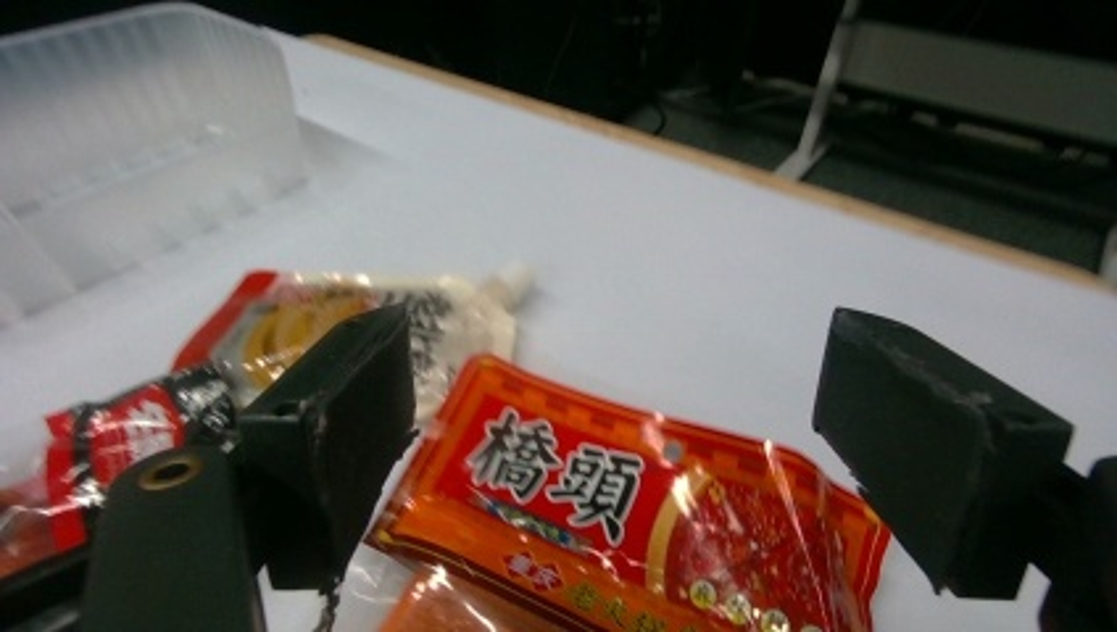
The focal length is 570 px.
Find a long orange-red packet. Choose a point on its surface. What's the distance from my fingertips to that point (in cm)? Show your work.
Where the fingertips would meet: at (602, 359), depth ~ 11.2 cm
Long orange-red packet: at (646, 522), depth ~ 20.1 cm
Ahead = object depth - fingertip depth = 20.1 - 11.2 = 8.9 cm
Right of the fingertips ~ 2.3 cm
Down from the fingertips ~ 6.4 cm
Total distance = sqrt(ahead**2 + right**2 + down**2) = sqrt(8.9**2 + 2.3**2 + 6.4**2) = 11.2 cm
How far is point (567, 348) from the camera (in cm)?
28.6
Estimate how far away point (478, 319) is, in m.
0.281
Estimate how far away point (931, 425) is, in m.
0.073
